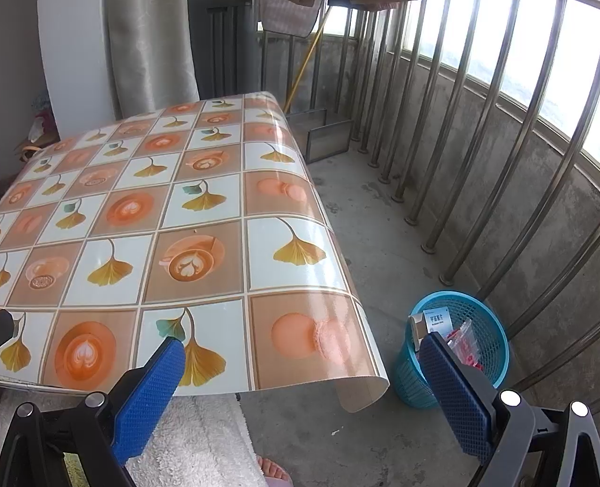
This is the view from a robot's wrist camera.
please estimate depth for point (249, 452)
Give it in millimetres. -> Around 276 mm.
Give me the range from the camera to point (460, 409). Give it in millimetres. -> Around 69 mm.
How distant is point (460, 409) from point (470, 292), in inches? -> Around 38.1 in.
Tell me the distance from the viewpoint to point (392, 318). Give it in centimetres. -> Around 81.0 cm.
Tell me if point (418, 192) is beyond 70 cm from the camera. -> Yes.
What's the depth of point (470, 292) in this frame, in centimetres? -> Around 86.7 cm.
